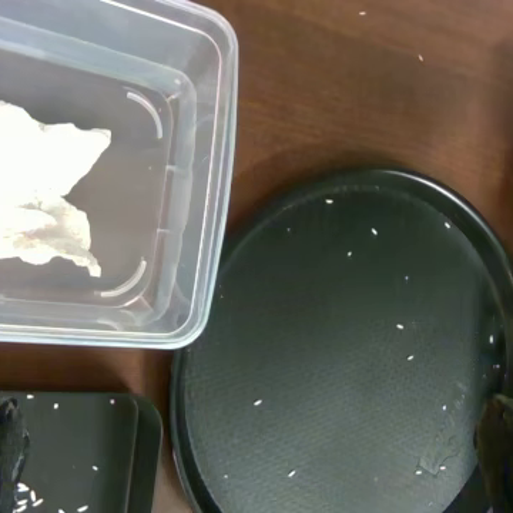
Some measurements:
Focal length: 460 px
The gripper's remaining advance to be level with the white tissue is 19.5 centimeters.
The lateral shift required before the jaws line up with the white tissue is 14.4 centimeters left.
